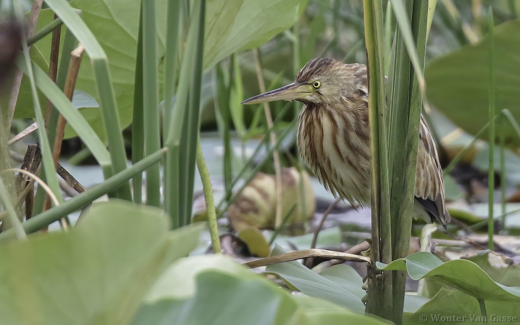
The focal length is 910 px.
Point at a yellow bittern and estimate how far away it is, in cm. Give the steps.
Location: (351, 135)
Edge pixels: (293, 82), (447, 221)
Apparent size = √((447 - 293)² + (221 - 82)²) = 207 px
True size ≈ 17.4 cm
Distance = focal length × true size / apparent size = 910 × 17.4 / 207 = 76.5 cm
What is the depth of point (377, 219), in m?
0.508
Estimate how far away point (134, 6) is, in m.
0.610
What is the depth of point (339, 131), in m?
0.752
